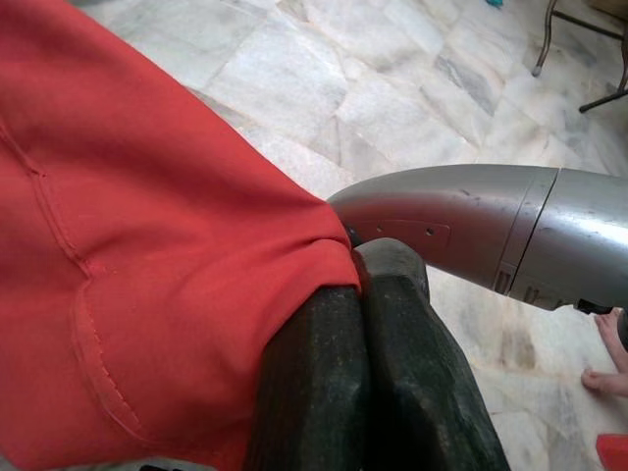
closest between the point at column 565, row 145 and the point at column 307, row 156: the point at column 307, row 156
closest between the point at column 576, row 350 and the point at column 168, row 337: the point at column 168, row 337
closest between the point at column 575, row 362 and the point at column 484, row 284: the point at column 484, row 284
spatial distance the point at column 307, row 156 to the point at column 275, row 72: 0.24 m
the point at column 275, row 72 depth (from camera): 0.94 m
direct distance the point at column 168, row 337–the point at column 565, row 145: 1.42 m
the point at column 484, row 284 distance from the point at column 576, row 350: 0.82 m
